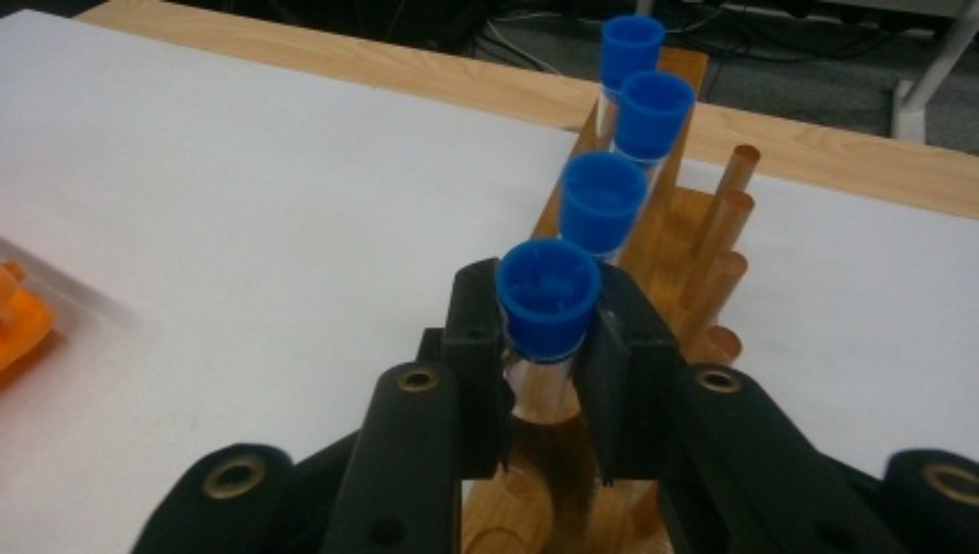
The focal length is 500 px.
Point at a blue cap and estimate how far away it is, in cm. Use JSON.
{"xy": [548, 280], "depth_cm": 8.7}
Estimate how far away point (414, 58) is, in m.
0.43
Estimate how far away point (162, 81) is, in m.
0.38
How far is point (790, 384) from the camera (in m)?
0.20
